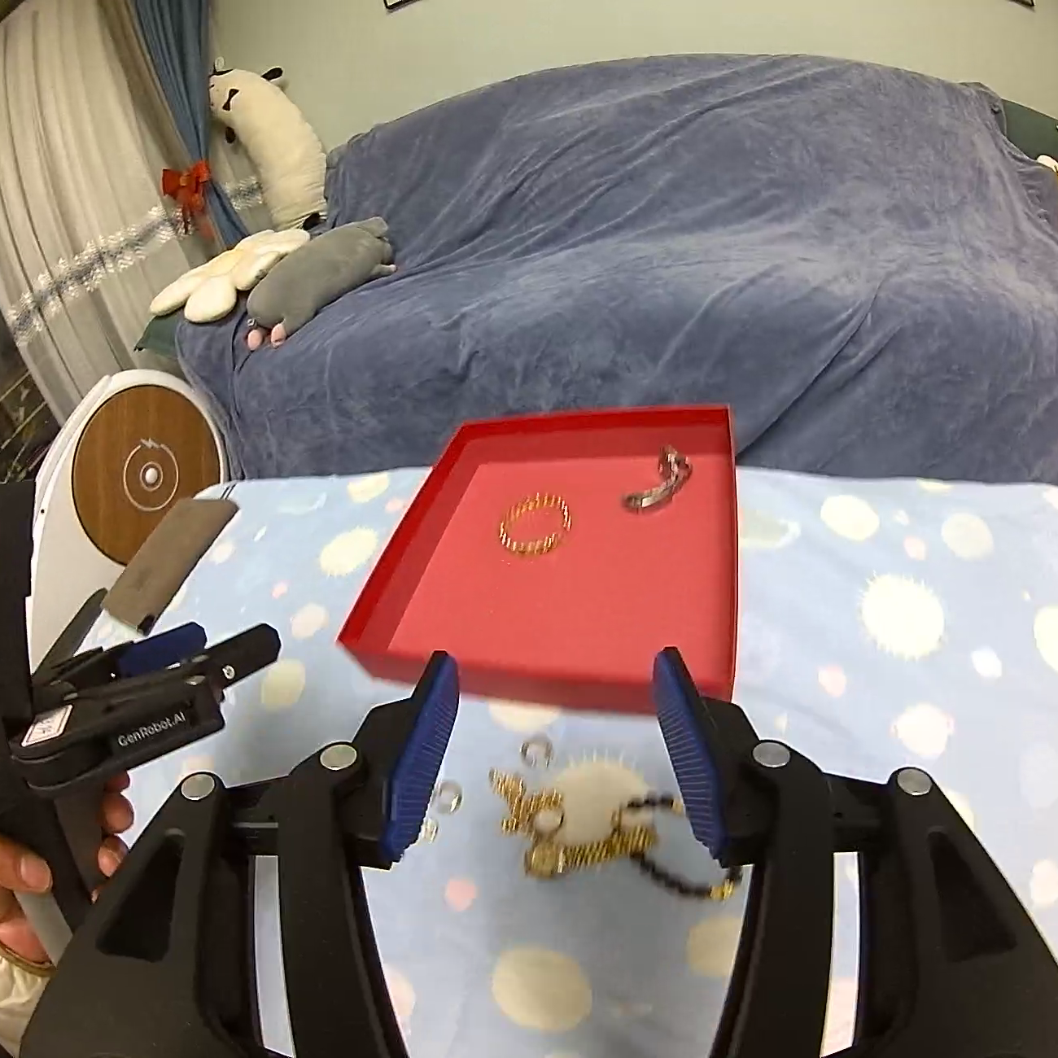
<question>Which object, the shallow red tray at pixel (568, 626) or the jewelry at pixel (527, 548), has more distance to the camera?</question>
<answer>The jewelry is more distant.</answer>
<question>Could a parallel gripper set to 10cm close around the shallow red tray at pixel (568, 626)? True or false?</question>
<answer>False.</answer>
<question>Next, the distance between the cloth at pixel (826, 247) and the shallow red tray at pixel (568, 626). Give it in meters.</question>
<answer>0.87m</answer>
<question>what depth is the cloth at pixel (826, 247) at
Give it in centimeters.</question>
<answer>73cm or so.</answer>
